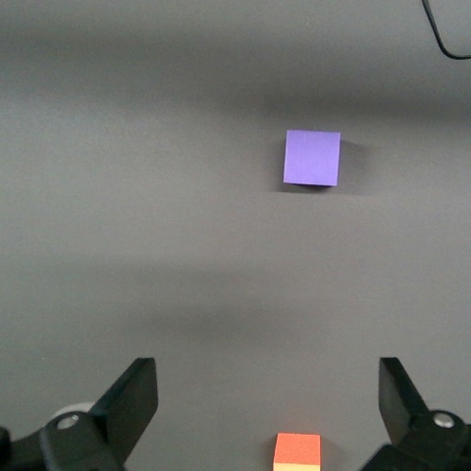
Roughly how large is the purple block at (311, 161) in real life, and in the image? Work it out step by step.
True span ~ 5.9 cm
Opposite edges: (310, 183), (313, 132)
Span in the image = sqrt((313 - 310)**2 + (183 - 132)**2) = 51 px
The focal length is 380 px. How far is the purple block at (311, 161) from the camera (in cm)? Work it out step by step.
Distance from the camera = focal length * true span / span in the image = 380 * 5.9 / 51 = 44.0 cm
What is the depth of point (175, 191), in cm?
51.1
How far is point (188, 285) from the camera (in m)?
0.525
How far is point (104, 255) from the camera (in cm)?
52.9
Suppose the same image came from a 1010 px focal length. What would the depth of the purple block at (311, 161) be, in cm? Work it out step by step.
Distance from the camera = focal length * true span / span in the image = 1010 * 5.9 / 51 = 116.8 cm
